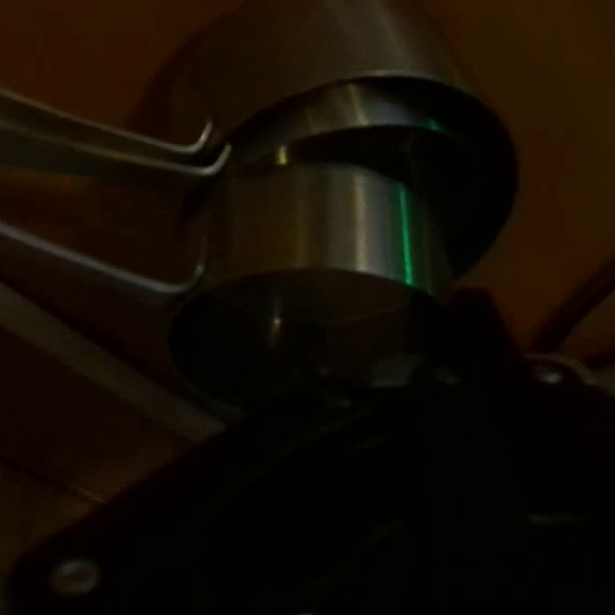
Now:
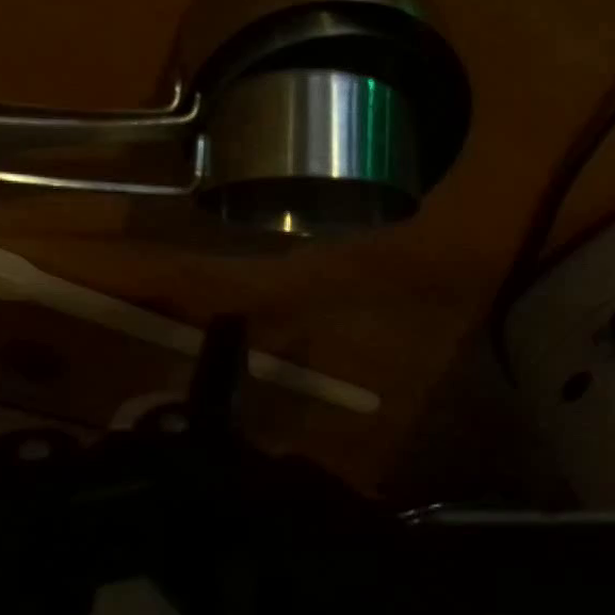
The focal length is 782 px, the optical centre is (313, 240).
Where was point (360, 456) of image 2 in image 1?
hidden
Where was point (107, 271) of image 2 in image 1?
[58, 287]
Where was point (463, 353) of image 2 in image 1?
hidden
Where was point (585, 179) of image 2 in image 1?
[603, 309]
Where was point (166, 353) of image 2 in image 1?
[99, 392]
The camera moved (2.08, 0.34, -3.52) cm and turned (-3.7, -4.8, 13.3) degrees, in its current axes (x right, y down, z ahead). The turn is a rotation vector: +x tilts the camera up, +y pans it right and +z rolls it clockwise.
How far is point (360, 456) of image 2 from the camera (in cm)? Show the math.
Same point in image 1: hidden, so can't triangulate
Estimated depth ≈ 43.5 cm
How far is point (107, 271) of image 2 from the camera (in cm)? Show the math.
Same point in image 1: (58, 287)
Lens distortion: small
Corrected for the turn = (58, 287) rotated by (3.7, 4.8, -13.3) degrees = (140, 285)
Parallax in x = 140 - 107 = 33 px
Pixels from centre = 140 - 313 = -173 px
Depth = (focal length × move right - pixels from centre × move ahead) / parallax = (782 × 2.08 - (-173) × (-3.52)) / 33 = (1626.56 - 608.96) / 33 = 1017.6 / 33 = 30.8 cm
